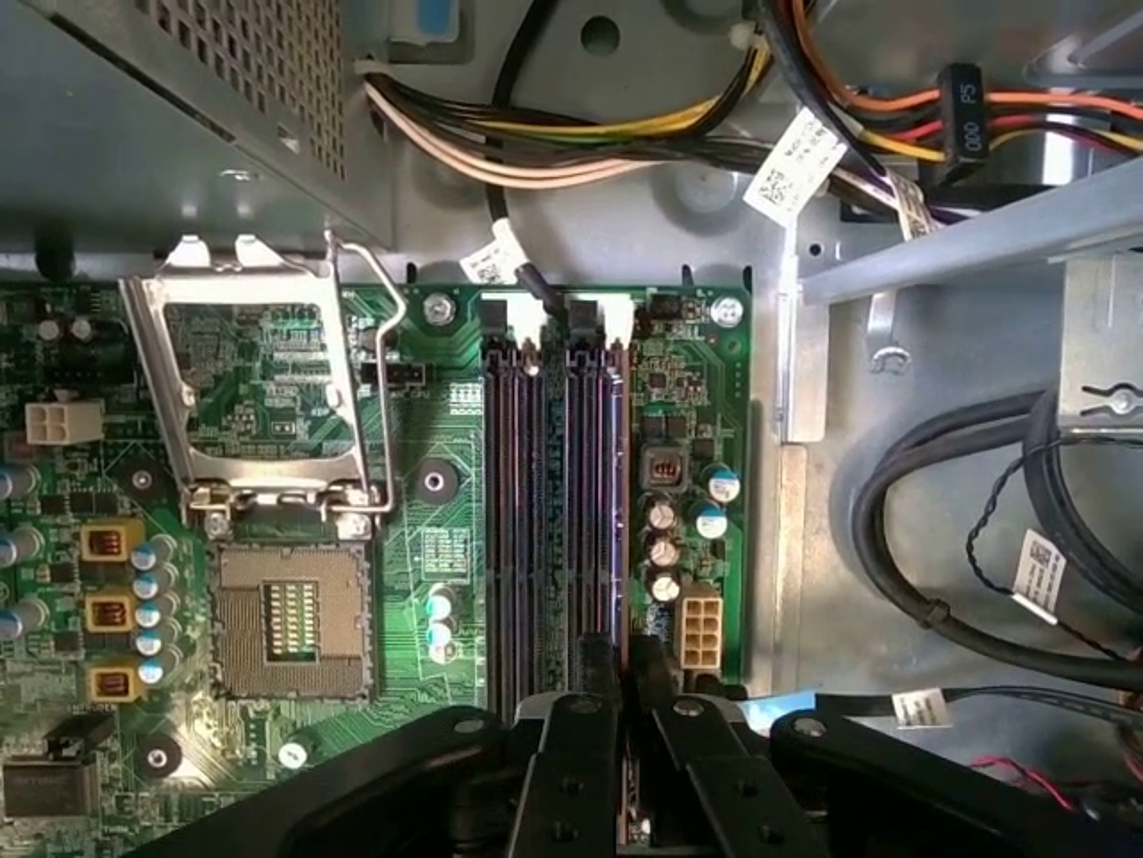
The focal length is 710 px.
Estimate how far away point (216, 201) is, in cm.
12.3
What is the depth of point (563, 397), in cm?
16.8
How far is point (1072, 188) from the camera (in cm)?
8.2
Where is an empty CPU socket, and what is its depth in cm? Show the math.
Pixel: (288, 619)
Edges: (218, 622), (370, 622)
Apparent size = 370 - 218 = 152 px
Actual size: about 3.9 cm
Distance = focal length * actual size / apparent size = 710 * 3.9 / 152 = 18.2 cm
